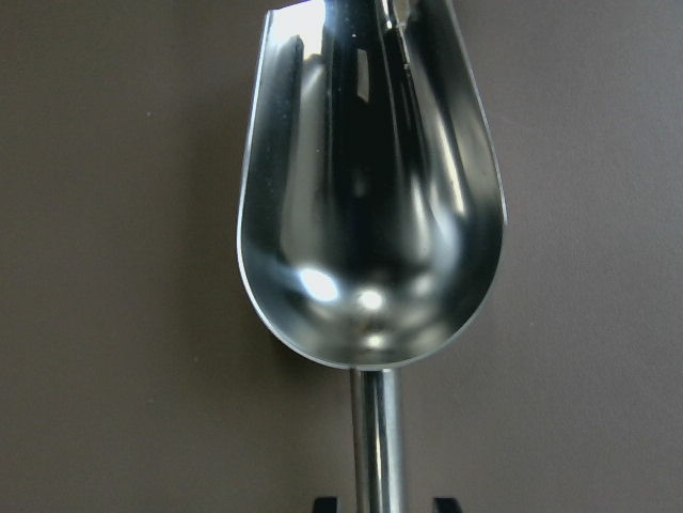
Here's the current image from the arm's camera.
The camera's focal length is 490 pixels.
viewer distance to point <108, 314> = 9.1 inches
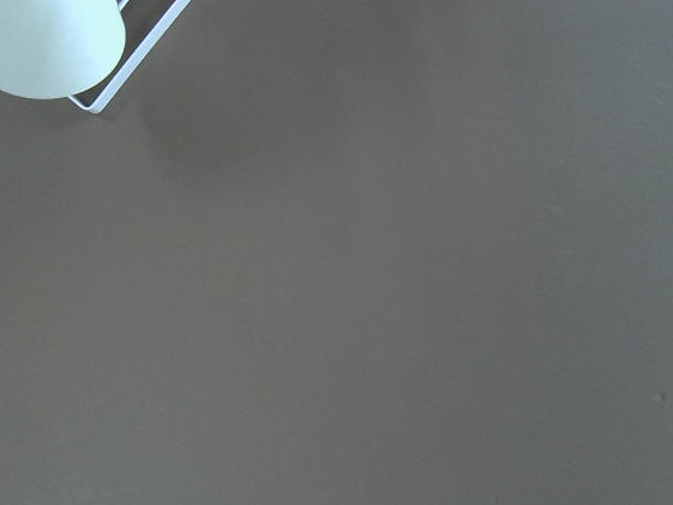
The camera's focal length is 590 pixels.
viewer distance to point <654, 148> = 13.9 inches
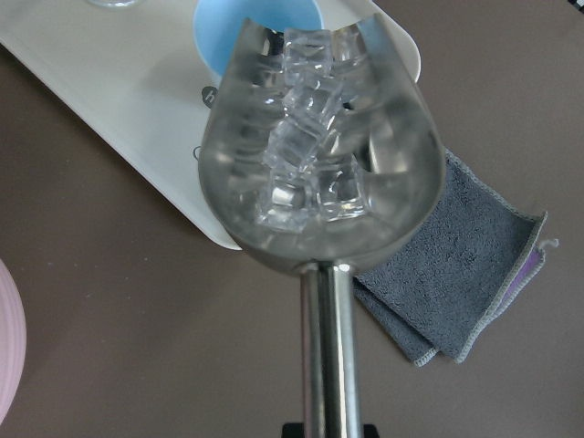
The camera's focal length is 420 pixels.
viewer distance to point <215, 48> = 9.8 inches
